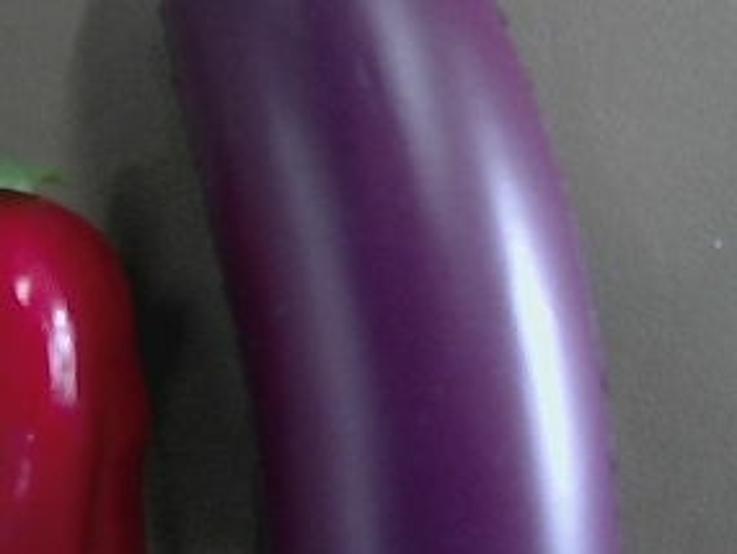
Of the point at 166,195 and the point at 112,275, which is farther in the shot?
the point at 166,195

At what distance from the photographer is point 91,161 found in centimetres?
16.8

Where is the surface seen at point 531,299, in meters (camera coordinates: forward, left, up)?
(0.127, -0.017, -0.002)

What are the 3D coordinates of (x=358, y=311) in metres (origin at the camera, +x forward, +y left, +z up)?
(0.126, 0.001, -0.004)

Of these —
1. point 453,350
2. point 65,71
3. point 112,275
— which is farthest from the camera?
point 65,71

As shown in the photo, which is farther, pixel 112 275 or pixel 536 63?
pixel 536 63

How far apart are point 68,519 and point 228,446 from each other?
0.103ft

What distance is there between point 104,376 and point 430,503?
4.3 centimetres

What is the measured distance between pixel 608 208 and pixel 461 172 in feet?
0.162

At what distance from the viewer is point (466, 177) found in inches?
4.95

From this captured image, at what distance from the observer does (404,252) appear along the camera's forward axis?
0.409 feet

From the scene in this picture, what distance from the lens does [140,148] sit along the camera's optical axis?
0.168 m

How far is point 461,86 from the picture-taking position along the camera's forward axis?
0.127 meters

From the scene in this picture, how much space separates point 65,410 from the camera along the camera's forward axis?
0.139 metres

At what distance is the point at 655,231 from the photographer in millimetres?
169

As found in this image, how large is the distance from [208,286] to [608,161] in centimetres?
5.9

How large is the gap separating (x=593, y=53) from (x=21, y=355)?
0.287 ft

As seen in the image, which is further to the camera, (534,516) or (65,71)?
(65,71)

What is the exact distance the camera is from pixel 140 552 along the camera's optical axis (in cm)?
15.0

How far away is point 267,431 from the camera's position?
0.451ft

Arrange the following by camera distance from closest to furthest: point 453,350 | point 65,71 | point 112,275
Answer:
1. point 453,350
2. point 112,275
3. point 65,71

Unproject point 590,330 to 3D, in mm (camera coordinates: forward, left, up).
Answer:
(134, -25, -6)

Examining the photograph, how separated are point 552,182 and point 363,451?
0.036 metres
